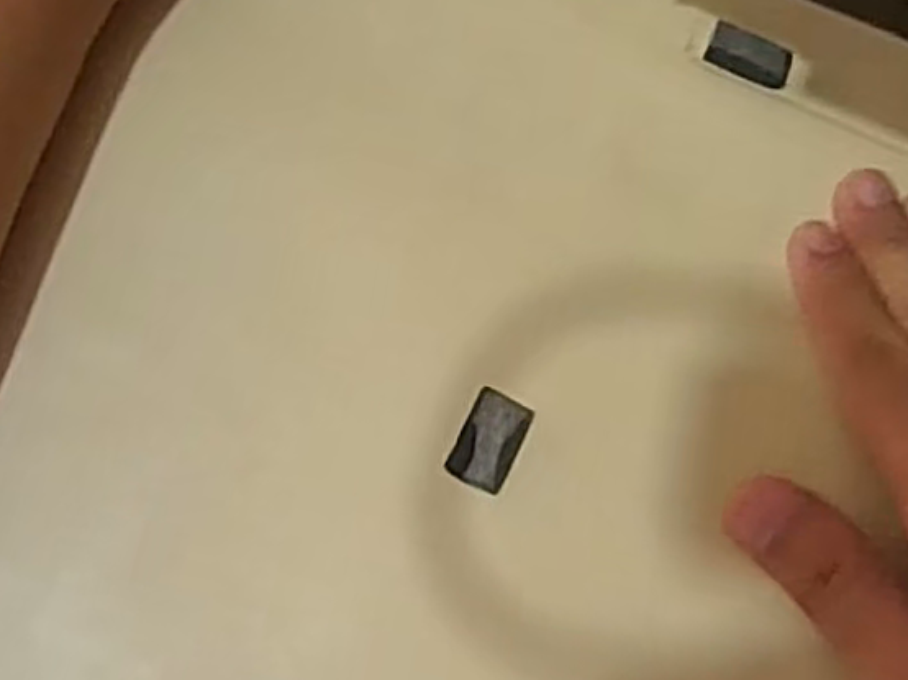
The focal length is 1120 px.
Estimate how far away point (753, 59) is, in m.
0.315
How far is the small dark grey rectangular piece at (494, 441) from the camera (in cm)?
27.0
